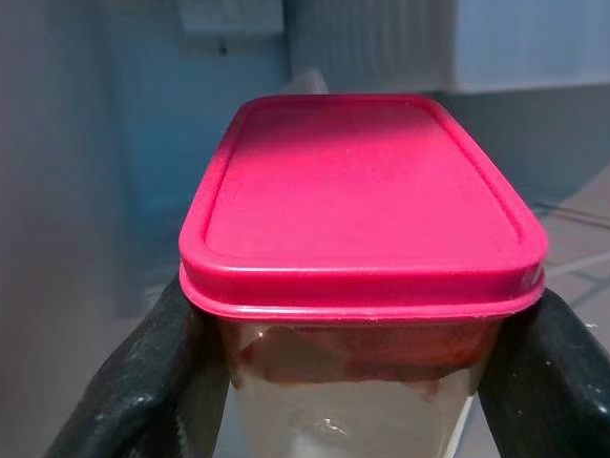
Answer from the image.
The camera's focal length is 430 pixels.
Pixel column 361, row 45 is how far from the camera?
9.4 in
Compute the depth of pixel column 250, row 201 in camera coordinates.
3.3 in
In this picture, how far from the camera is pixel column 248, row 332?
2.7 in
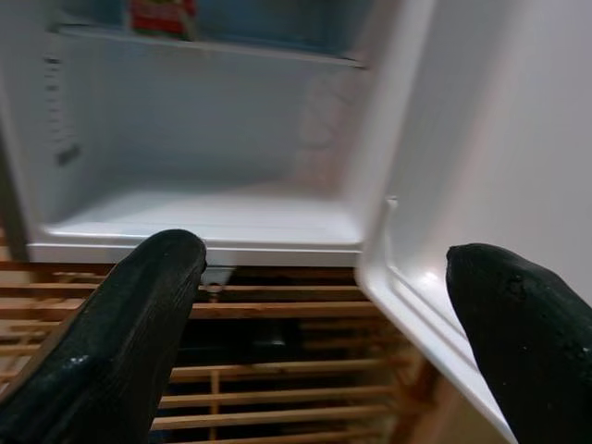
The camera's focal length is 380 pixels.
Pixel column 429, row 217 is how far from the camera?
12.2 in
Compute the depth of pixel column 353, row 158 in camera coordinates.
18.6 in
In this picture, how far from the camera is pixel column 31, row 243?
14.7 in
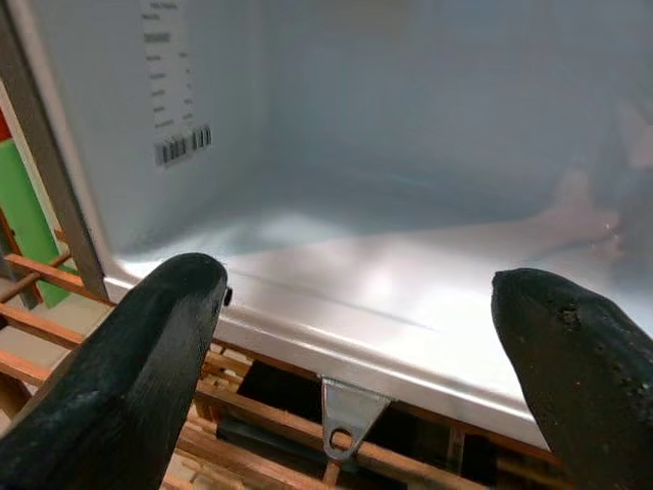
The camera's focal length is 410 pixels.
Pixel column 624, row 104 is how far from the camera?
10.6 in
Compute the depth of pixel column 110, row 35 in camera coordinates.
8.7 in
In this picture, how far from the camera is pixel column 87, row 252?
10.0 in
